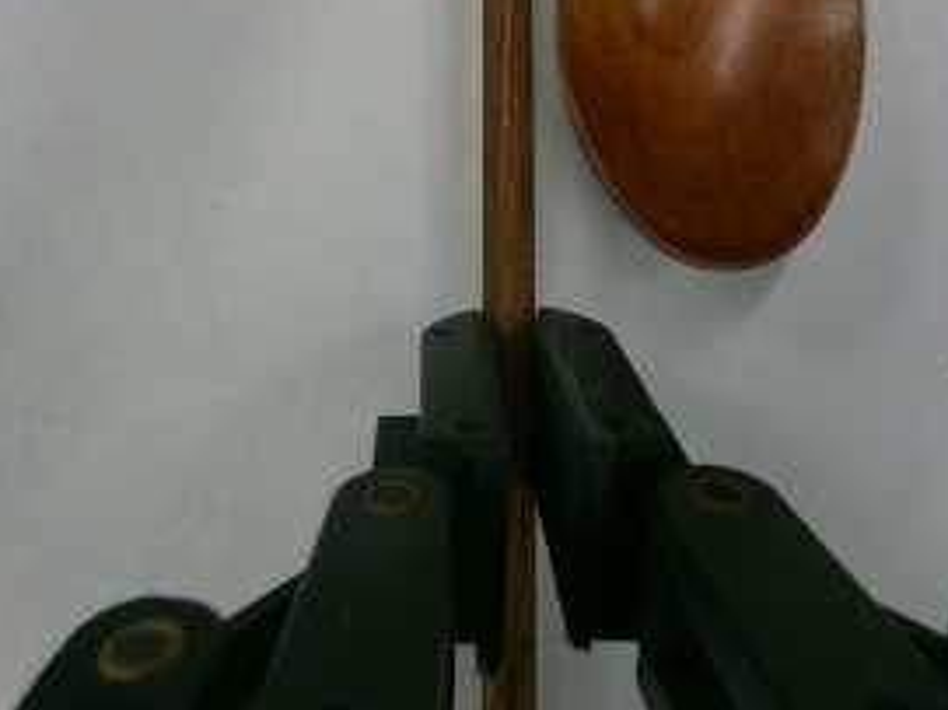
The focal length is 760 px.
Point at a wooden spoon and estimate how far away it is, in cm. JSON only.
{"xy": [711, 82], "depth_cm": 10.8}
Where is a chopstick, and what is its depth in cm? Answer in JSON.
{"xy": [505, 113], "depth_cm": 9.5}
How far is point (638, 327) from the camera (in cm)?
11.7
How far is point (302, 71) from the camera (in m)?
0.11
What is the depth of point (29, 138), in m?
0.11
